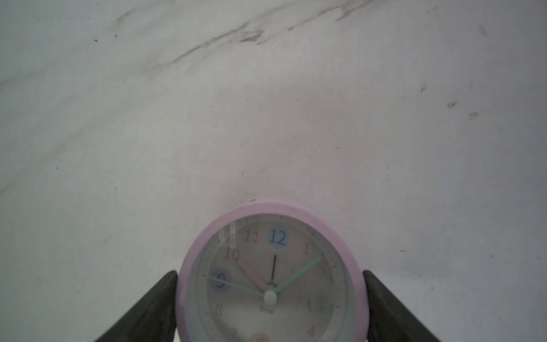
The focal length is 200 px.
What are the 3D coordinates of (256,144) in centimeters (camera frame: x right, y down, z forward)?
(-1.1, -1.5, 12.2)

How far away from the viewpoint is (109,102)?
12.8 cm

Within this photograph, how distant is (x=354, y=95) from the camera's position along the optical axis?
0.120 meters

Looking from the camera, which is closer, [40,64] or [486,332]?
[486,332]

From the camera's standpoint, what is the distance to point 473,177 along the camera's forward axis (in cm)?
11.5

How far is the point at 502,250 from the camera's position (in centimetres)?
11.3

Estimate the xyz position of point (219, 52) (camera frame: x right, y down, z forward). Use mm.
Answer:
(-35, -70, 126)

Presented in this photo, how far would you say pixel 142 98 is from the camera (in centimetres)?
12.7

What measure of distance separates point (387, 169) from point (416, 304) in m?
0.071

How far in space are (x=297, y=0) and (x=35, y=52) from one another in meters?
0.180

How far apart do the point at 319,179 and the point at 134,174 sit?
115 millimetres

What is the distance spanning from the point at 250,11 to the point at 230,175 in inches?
3.87

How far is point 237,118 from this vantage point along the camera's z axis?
0.405ft

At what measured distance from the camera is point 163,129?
12.6cm

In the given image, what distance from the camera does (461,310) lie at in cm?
11.3

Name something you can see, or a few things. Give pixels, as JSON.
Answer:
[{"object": "pink round alarm clock", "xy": [271, 299]}]
